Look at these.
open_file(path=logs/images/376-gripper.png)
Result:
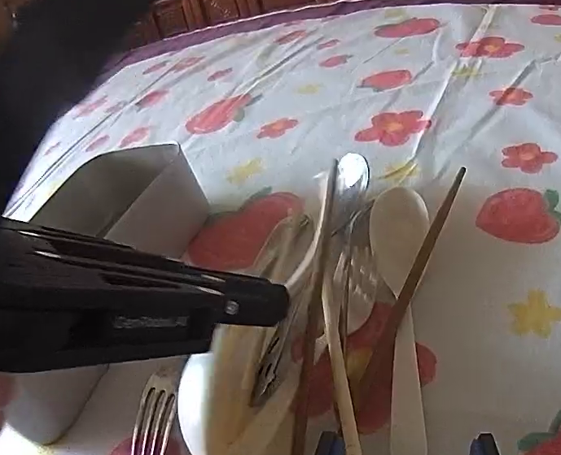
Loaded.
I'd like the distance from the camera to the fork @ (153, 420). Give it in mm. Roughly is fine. 221
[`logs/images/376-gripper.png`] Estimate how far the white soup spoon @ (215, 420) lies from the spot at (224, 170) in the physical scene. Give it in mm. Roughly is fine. 258
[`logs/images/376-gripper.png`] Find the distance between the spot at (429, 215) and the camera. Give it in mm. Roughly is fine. 276
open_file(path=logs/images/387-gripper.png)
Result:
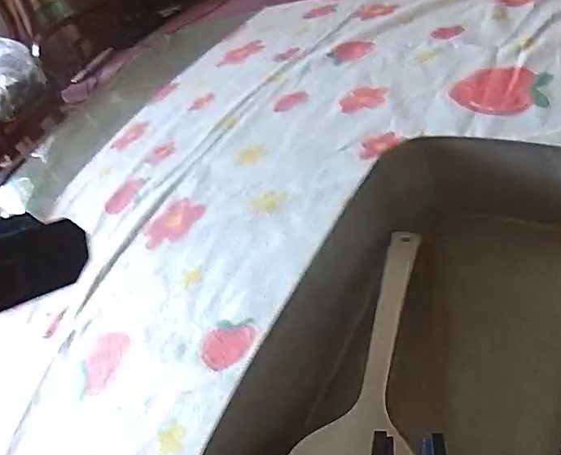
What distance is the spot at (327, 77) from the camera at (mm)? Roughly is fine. 485
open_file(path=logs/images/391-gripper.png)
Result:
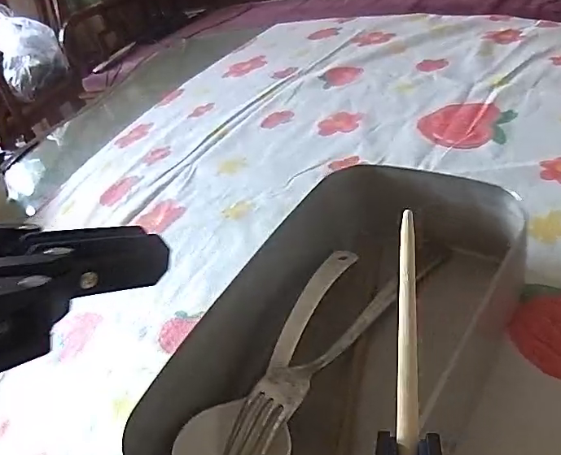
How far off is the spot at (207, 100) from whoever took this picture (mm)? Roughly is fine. 639
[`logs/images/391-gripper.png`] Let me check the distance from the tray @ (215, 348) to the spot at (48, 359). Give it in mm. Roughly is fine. 189
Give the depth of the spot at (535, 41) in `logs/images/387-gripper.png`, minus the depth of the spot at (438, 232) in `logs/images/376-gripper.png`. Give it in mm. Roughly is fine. 145
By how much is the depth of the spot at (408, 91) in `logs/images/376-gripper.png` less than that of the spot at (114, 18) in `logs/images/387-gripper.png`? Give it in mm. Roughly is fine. 1249
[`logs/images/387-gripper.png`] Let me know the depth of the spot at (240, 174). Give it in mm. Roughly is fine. 407
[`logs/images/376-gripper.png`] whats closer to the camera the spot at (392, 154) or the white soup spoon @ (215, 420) white soup spoon @ (215, 420)
